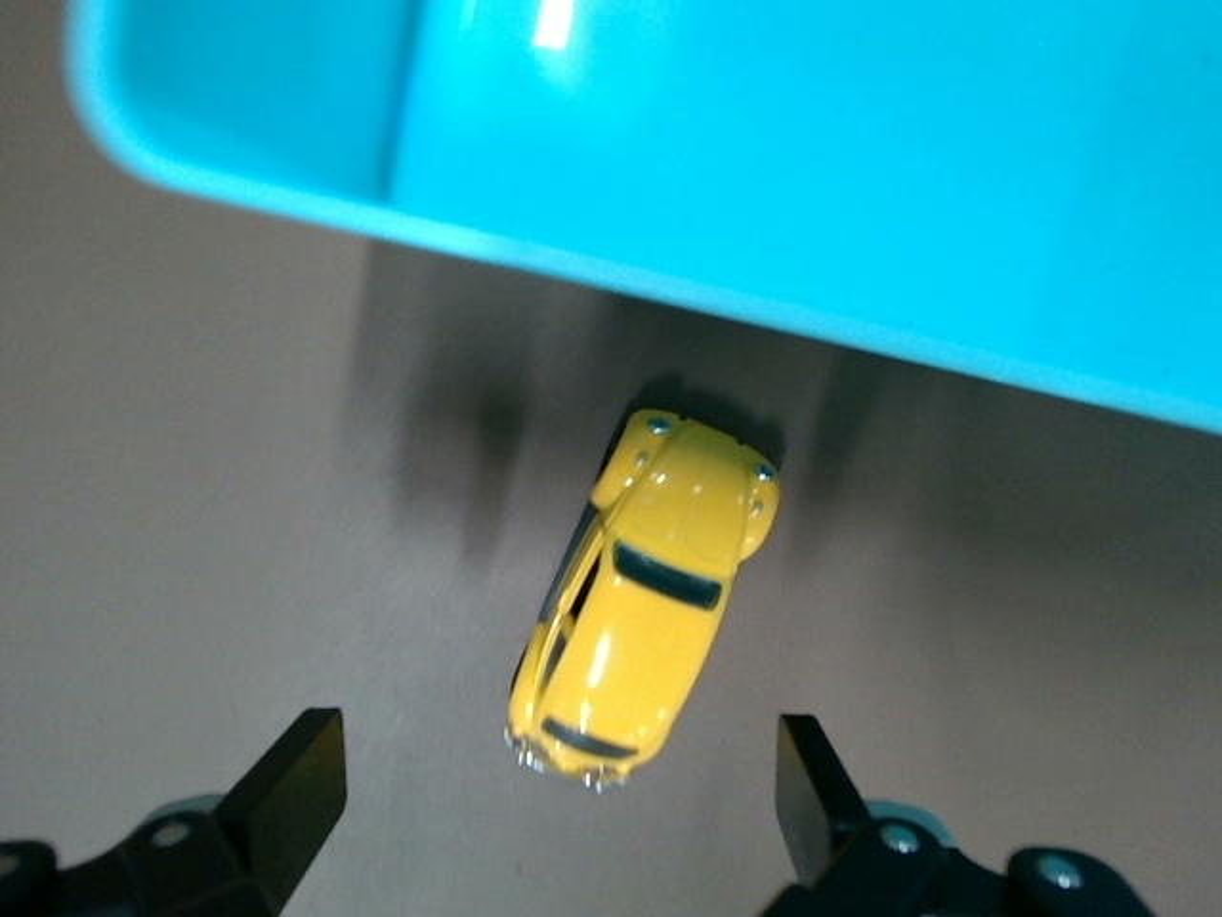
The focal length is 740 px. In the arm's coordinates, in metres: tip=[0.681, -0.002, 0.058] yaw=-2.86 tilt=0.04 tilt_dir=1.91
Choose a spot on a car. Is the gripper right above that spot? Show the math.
Car: pixel (644, 618)
Where the gripper would land: (572, 676)
Gap right in the picture ≈ 0.019 m
Gap up in the picture ≈ 0.015 m
Picture right, in the arm's axes = (cos(yaw), sin(yaw)) = (cos(-2.86), sin(-2.86)) = (-0.961, -0.278)
Picture up, in the arm's axes = (-sin(yaw), cos(yaw)) = (0.278, -0.961)
Move = gap right × picture right + gap up × picture up = 0.019 × (-0.961, -0.278) + 0.015 × (0.278, -0.961) = (-0.014, -0.020) m
Target = tip + move = (0.681, -0.002) + (-0.014, -0.020) = (0.667, -0.022) m
Distance to move = √((-0.014)² + (-0.020)²) = 0.024 m
Lined up (within 0.02 m)? 0.024 ≥ 0.02, so no
